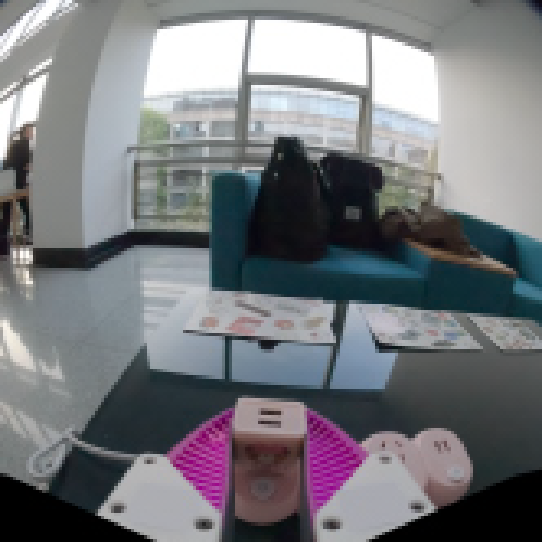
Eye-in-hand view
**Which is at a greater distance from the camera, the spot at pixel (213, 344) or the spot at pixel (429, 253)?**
the spot at pixel (429, 253)

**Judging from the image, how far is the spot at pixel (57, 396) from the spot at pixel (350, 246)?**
1.322 metres

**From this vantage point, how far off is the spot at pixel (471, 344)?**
0.386 metres

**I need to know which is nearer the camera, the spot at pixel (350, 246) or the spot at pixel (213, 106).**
the spot at pixel (350, 246)

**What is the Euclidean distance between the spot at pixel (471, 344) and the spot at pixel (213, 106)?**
3.000 metres

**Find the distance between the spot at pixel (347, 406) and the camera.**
0.258 metres

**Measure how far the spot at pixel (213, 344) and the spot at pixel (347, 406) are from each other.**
0.183 metres

